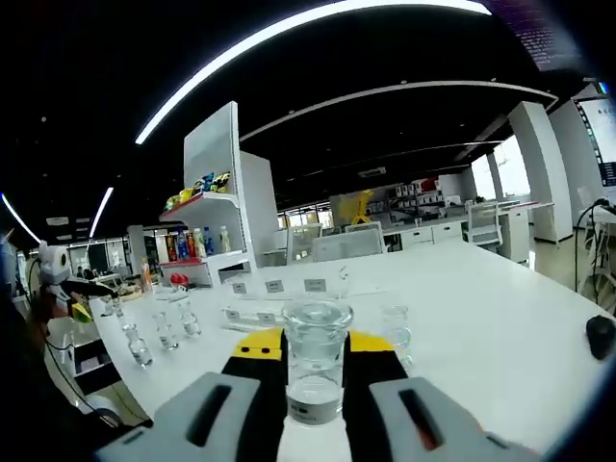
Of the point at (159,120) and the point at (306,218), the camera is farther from the point at (306,218).
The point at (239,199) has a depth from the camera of 130 centimeters.
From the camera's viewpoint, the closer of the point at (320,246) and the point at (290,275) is the point at (290,275).
